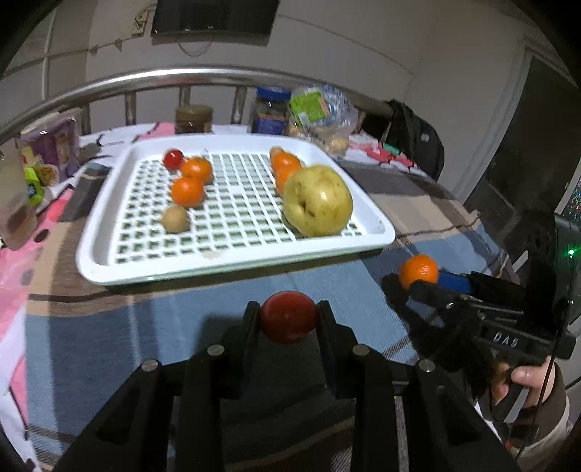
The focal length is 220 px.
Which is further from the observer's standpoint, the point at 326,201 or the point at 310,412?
the point at 326,201

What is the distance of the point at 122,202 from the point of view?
19.9 centimetres

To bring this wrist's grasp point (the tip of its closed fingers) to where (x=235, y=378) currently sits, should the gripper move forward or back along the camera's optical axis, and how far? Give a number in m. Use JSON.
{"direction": "back", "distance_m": 0.066}

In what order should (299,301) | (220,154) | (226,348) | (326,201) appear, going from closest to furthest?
(226,348)
(299,301)
(326,201)
(220,154)

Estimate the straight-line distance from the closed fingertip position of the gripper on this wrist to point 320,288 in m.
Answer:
0.080

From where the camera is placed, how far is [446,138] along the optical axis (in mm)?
1368

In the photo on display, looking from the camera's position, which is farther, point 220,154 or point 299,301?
point 220,154

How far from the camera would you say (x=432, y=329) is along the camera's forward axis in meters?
0.197

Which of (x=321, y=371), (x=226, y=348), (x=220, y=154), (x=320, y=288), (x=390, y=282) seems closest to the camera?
(x=226, y=348)

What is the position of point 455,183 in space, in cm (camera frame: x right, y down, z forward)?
(139.5, -55.7, 140.8)

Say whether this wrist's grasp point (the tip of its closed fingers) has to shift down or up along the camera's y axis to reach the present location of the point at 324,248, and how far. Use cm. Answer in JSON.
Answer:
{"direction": "up", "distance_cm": 3.6}

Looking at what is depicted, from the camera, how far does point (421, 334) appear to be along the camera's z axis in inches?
7.49

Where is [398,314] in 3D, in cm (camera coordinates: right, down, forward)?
(11.4, 6.6, 20.2)

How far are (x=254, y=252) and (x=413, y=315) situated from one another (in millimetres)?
178

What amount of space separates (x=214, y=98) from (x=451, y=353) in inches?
66.13

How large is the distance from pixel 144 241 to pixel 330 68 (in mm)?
1818

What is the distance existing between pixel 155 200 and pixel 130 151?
0.115m

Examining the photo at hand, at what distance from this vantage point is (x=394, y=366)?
0.065m

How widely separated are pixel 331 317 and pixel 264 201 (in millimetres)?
184

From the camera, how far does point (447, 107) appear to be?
1.256m

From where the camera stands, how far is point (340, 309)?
0.192 metres

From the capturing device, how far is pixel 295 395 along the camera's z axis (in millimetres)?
134

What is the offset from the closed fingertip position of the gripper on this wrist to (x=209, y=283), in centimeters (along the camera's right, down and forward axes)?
(-6.5, -0.7, 4.9)

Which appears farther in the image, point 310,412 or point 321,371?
point 321,371

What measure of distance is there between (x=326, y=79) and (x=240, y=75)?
1350 millimetres

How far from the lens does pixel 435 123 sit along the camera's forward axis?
1.422 m

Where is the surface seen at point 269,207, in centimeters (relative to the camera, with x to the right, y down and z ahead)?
(-2.0, -4.8, 25.0)
